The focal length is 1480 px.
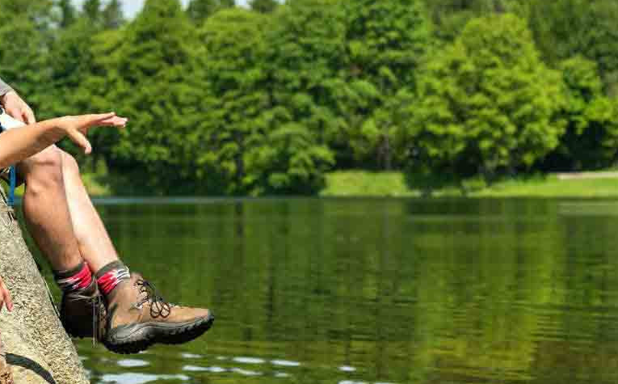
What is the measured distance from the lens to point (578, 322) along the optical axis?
16.0 metres

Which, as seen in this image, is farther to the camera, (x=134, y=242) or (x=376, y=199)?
(x=376, y=199)

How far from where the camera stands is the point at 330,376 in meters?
12.1

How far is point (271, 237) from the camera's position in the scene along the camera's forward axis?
116ft

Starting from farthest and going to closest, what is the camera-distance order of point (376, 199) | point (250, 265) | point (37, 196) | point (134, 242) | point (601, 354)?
point (376, 199) > point (134, 242) > point (250, 265) > point (601, 354) > point (37, 196)

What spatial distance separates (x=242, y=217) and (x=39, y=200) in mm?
43383

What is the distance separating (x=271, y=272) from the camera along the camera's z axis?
77.4 feet

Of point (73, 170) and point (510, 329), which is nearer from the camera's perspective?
point (73, 170)

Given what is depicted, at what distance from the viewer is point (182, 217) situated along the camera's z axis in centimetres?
4938

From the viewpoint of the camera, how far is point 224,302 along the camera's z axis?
18.3m

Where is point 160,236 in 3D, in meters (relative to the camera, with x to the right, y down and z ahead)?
(-3.57, 1.07, 35.46)

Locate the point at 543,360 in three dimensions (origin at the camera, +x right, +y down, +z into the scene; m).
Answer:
(2.02, 1.46, 12.93)

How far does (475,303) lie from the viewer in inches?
712

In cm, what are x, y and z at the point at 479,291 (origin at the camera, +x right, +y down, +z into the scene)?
(226, 132, 1983)

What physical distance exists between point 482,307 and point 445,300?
1112mm

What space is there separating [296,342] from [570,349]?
8.48 feet

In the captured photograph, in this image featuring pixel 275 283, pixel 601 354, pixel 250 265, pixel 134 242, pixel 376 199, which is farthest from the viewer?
pixel 376 199

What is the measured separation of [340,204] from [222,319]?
51.0 metres

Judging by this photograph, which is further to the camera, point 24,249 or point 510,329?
point 510,329

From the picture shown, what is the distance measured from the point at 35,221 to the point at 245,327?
909 cm

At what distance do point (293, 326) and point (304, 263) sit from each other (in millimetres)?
10337

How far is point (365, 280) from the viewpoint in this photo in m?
22.0

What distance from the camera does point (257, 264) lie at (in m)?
25.6
